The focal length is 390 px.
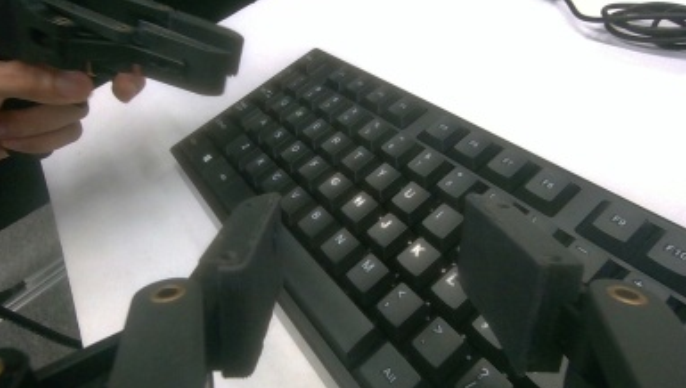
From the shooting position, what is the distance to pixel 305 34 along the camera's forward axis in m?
0.338

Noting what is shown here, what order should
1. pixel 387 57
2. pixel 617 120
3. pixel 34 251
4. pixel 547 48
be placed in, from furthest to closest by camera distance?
pixel 34 251, pixel 387 57, pixel 547 48, pixel 617 120

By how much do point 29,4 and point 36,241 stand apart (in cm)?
137.2

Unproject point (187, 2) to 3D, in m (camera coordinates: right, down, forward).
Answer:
(-0.179, -0.221, 0.442)

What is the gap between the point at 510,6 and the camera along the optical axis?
29.1 centimetres

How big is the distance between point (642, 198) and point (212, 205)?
207 millimetres

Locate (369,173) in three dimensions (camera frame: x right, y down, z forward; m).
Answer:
(0.013, -0.010, 0.193)

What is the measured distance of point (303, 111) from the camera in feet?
0.764

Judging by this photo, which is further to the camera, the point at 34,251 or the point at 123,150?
the point at 34,251

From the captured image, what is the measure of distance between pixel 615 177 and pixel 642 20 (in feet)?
0.418

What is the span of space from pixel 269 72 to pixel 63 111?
147 mm

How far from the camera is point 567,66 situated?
23.5 cm

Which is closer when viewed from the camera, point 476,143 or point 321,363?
point 321,363

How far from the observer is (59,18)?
0.529 ft

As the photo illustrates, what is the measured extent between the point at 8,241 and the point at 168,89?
1346 millimetres

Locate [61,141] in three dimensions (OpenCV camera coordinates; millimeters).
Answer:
(-174, -33, 235)

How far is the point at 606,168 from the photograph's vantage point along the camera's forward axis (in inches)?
7.27

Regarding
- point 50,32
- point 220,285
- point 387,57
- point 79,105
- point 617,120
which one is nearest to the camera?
point 220,285

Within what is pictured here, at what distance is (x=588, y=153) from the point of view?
0.193 m

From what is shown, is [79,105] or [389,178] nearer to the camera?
[389,178]

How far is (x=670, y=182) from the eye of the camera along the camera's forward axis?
0.172 metres

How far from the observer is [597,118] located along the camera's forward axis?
20.5 centimetres

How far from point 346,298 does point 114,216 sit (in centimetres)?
17.7
